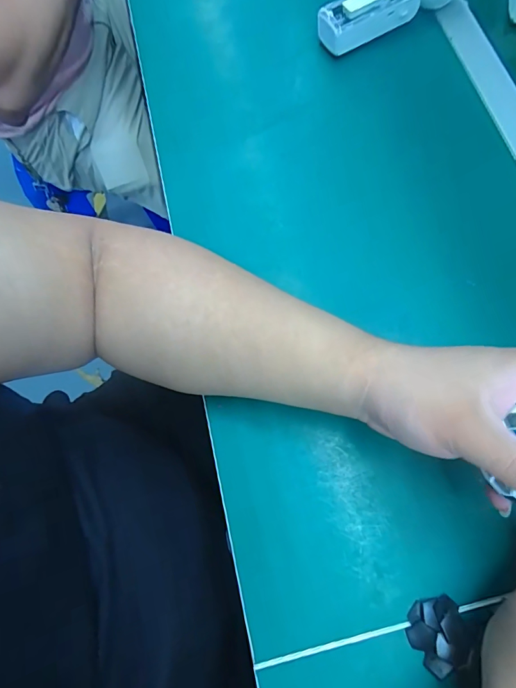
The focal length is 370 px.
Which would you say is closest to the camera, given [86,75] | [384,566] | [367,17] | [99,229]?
[384,566]

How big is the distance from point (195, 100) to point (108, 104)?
31.6 cm

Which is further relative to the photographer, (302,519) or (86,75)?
(86,75)

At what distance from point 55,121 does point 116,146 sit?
10.8 cm

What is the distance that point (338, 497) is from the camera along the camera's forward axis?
27.4 cm

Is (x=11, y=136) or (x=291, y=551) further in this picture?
(x=11, y=136)

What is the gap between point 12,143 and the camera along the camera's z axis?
0.73 meters

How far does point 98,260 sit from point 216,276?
8.4cm

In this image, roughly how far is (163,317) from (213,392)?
0.239ft

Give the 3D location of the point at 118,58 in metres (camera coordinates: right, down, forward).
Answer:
(-0.251, -0.520, 0.739)

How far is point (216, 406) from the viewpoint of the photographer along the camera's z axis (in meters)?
0.31

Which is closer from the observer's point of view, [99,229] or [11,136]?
[99,229]

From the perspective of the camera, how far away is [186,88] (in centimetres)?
50.5

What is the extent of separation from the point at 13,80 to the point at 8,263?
0.42 m

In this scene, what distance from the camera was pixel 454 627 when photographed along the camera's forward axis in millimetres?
232

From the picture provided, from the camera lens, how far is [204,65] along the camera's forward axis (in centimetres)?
47.7

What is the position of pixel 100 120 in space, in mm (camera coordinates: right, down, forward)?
(-270, -386, 697)

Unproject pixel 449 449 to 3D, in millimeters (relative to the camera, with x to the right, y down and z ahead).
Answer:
(103, 58, 186)

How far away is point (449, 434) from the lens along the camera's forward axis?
18.3cm

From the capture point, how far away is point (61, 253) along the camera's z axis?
0.826 ft

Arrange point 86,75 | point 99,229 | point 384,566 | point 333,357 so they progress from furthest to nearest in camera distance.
point 86,75
point 99,229
point 384,566
point 333,357

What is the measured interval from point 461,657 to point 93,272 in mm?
366

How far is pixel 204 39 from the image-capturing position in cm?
47.3
